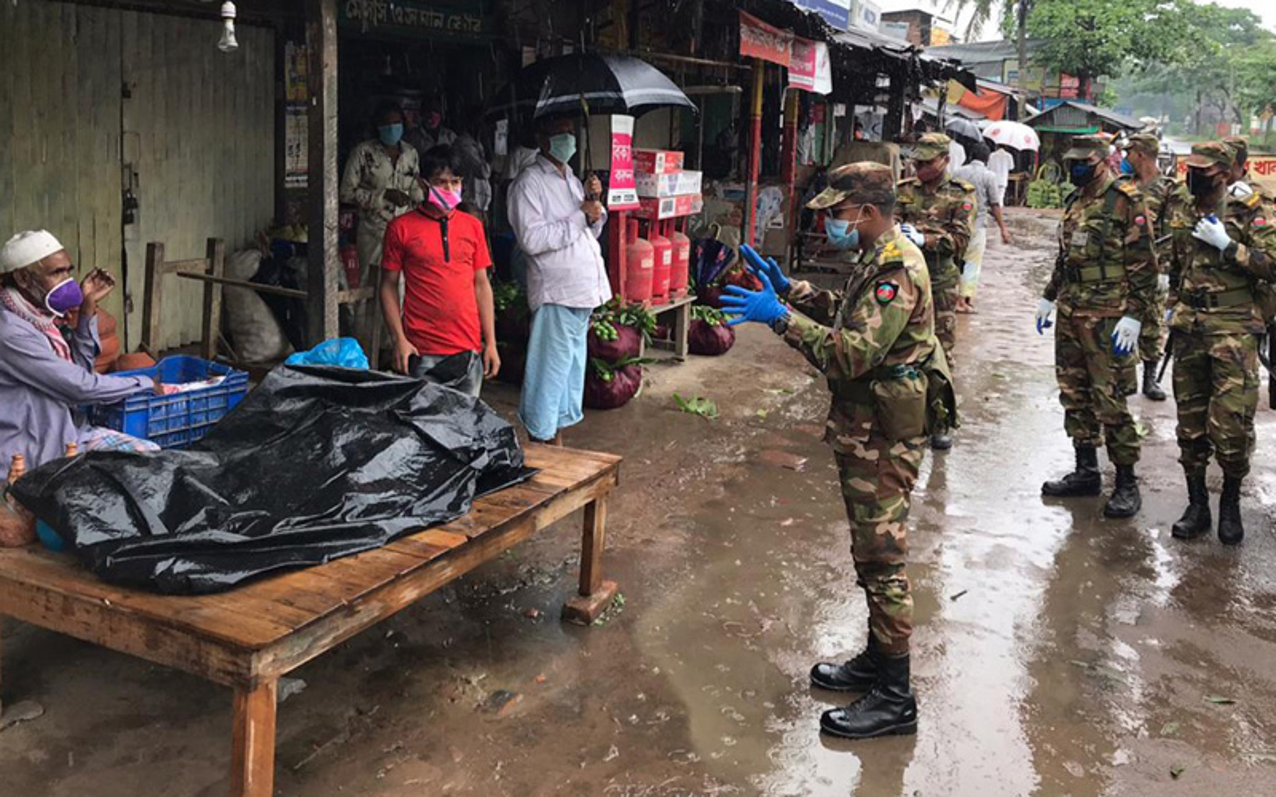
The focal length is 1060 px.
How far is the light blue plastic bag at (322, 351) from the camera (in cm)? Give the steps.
Opposite edges: (284, 360), (369, 366)
Actual span: about 35.7 cm
Apparent span = sqrt((369 - 284)^2 + (366 - 360)^2) = 85 px
Distance = focal length * actual span / apparent span = 1060 * 35.7 / 85 = 445.2 cm
